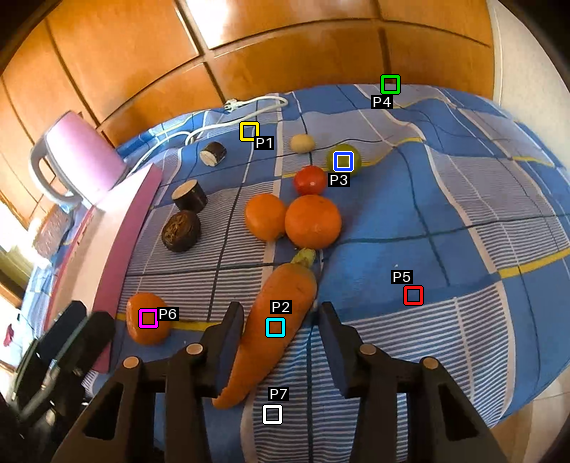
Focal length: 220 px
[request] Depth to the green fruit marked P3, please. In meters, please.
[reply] 0.180 m
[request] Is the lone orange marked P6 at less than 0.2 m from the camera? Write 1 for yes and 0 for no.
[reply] 1
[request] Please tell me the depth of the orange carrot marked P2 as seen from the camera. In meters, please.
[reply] 0.107 m
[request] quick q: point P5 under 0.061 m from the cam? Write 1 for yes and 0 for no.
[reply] 0
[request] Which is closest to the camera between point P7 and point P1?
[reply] point P7
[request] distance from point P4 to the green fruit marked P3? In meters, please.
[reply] 0.371 m
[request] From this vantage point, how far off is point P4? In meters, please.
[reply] 0.334 m
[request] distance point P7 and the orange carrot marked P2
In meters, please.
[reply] 0.052 m
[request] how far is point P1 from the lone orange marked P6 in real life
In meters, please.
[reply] 0.295 m
